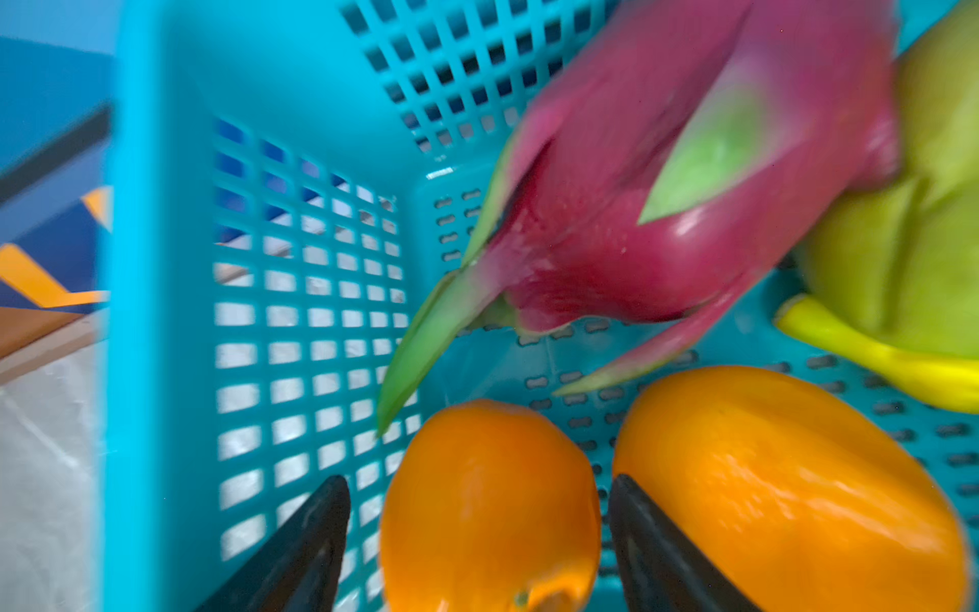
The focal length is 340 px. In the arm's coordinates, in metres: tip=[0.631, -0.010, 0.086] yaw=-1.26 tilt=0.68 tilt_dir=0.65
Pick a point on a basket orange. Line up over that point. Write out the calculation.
Basket orange: at (487, 509)
Going straight down, the gripper lands at: (474, 492)
Offset right in the image ≈ 0.005 m
Offset up in the image ≈ -0.002 m
Image right, in the arm's axes = (cos(yaw), sin(yaw)) = (cos(-1.26), sin(-1.26)) = (0.306, -0.952)
Image up, in the arm's axes = (-sin(yaw), cos(yaw)) = (0.952, 0.306)
Move = offset right × image right + offset up × image up = 0.005 × (0.306, -0.952) + (-0.002) × (0.952, 0.306) = (0.000, -0.005) m
New position = tip + move = (0.631, -0.010) + (0.000, -0.005) = (0.631, -0.015) m
Distance to move = √(0.000² + (-0.005)²) = 0.005 m
Already lined up (within 0.02 m)? 0.005 < 0.02, so yes
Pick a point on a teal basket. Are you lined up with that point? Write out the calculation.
Teal basket: at (158, 264)
Going straight down, the gripper lands at: (474, 492)
Offset right in the image ≈ -0.065 m
Offset up in the image ≈ 0.055 m
Image right, in the arm's axes = (cos(yaw), sin(yaw)) = (cos(-1.26), sin(-1.26)) = (0.306, -0.952)
Image up, in the arm's axes = (-sin(yaw), cos(yaw)) = (0.952, 0.306)
Move = offset right × image right + offset up × image up = -0.065 × (0.306, -0.952) + 0.055 × (0.952, 0.306) = (0.032, 0.079) m
New position = tip + move = (0.631, -0.010) + (0.032, 0.079) = (0.663, 0.069) m
Distance to move = √(0.032² + 0.079²) = 0.085 m
Lined up (within 0.02 m)? 0.085 ≥ 0.02, so no
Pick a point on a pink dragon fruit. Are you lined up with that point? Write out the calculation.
Pink dragon fruit: at (663, 184)
Going straight down, the gripper lands at: (474, 492)
Offset right in the image ≈ 0.048 m
Offset up in the image ≈ 0.069 m
Image right, in the arm's axes = (cos(yaw), sin(yaw)) = (cos(-1.26), sin(-1.26)) = (0.306, -0.952)
Image up, in the arm's axes = (-sin(yaw), cos(yaw)) = (0.952, 0.306)
Move = offset right × image right + offset up × image up = 0.048 × (0.306, -0.952) + 0.069 × (0.952, 0.306) = (0.080, -0.025) m
New position = tip + move = (0.631, -0.010) + (0.080, -0.025) = (0.711, -0.035) m
Distance to move = √(0.080² + (-0.025)²) = 0.084 m
Lined up (within 0.02 m)? 0.084 ≥ 0.02, so no
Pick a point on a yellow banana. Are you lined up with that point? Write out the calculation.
Yellow banana: at (873, 366)
Going straight down, the gripper lands at: (474, 492)
Offset right in the image ≈ 0.123 m
Offset up in the image ≈ 0.031 m
Image right, in the arm's axes = (cos(yaw), sin(yaw)) = (cos(-1.26), sin(-1.26)) = (0.306, -0.952)
Image up, in the arm's axes = (-sin(yaw), cos(yaw)) = (0.952, 0.306)
Move = offset right × image right + offset up × image up = 0.123 × (0.306, -0.952) + 0.031 × (0.952, 0.306) = (0.067, -0.108) m
New position = tip + move = (0.631, -0.010) + (0.067, -0.108) = (0.698, -0.118) m
Distance to move = √(0.067² + (-0.108)²) = 0.127 m
Lined up (within 0.02 m)? 0.127 ≥ 0.02, so no
